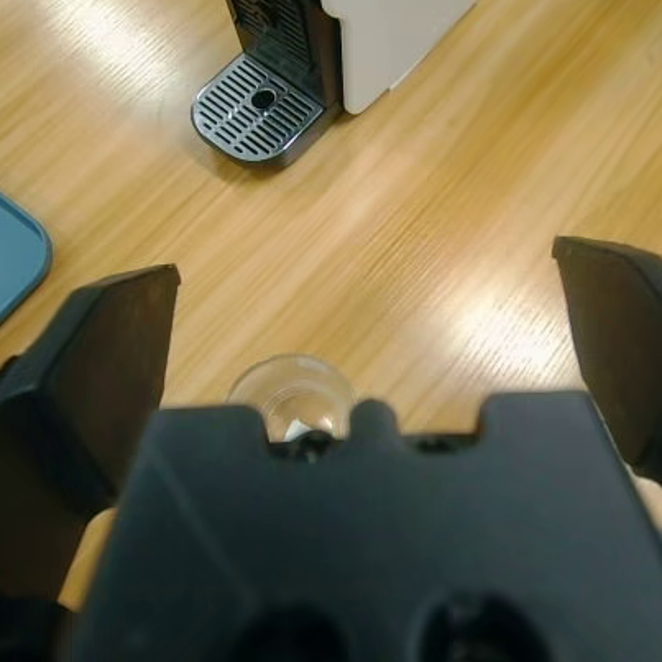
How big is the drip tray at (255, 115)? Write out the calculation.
Actual size ≈ 8.9 cm
Edges: (207, 84), (302, 148)
Size in the image = √((302 - 207)² + (148 - 84)²) = 115 px
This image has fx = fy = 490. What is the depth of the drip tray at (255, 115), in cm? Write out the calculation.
Depth = focal length × actual size / size in the image = 490 × 8.9 / 115 = 37.9 cm
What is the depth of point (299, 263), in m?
0.36
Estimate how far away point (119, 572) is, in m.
0.04
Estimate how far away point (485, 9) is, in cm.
43.1
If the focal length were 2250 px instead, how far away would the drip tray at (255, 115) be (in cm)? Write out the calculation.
Depth = focal length × actual size / size in the image = 2250 × 8.9 / 115 = 174.1 cm
